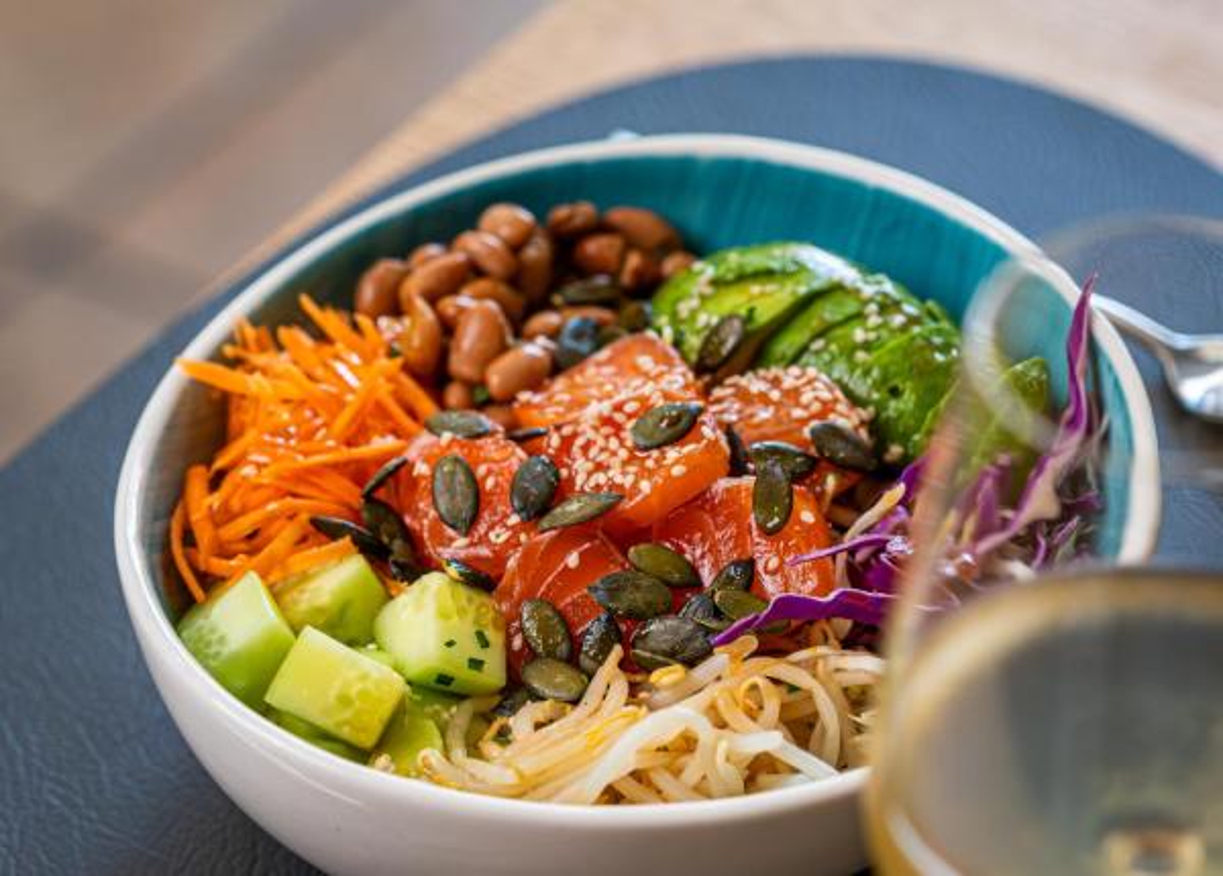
Distance, the pumpkin seed at (579, 510) to the diced cucumber at (239, 638)? No need to be exact.
=> The distance is about 6 centimeters.
Does the surface at (963, 141) appear deeper in the image than the surface at (1197, 392)? Answer yes or no.
=> yes
Which has the lower depth value, the cooked bean at (420, 337) or the diced cucumber at (239, 638)?
=> That's the diced cucumber.
the pumpkin seed at (579, 510) further than 30 centimeters from cam
Answer yes or no.
=> yes
Depth of the surface at (506, 269) from the viewer? No need to be exact.
=> Maybe 47 centimeters.
